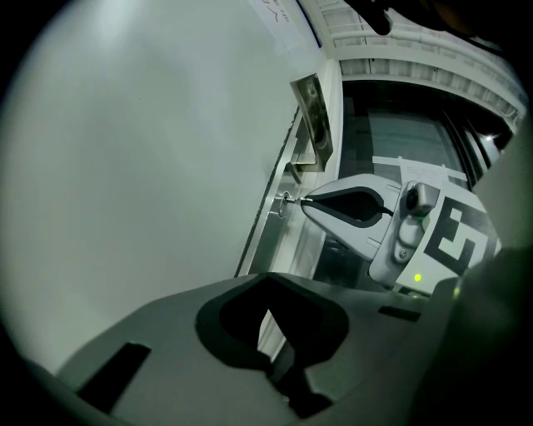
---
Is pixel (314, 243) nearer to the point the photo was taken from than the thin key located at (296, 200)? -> no
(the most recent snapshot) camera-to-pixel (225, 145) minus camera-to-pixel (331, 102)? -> about -202 millimeters
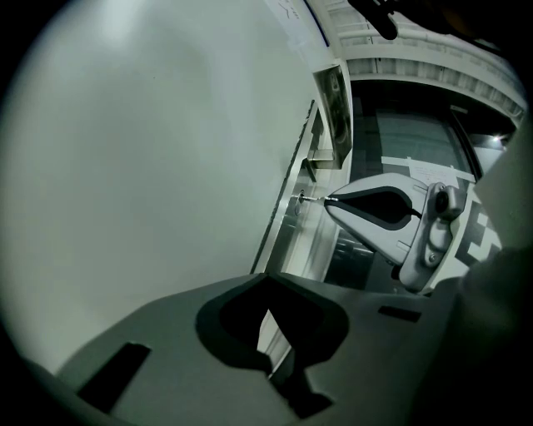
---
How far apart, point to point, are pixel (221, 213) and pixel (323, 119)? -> about 301 millimeters
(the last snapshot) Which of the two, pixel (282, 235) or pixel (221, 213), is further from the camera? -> pixel (282, 235)
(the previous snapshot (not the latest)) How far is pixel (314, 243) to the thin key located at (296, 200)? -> about 126 millimeters
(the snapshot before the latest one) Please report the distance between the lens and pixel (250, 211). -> about 151 millimeters
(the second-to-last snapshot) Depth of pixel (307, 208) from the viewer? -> about 153 millimeters
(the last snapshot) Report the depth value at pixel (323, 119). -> about 232 millimeters
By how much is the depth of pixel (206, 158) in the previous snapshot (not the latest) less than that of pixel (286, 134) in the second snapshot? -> 50 millimeters
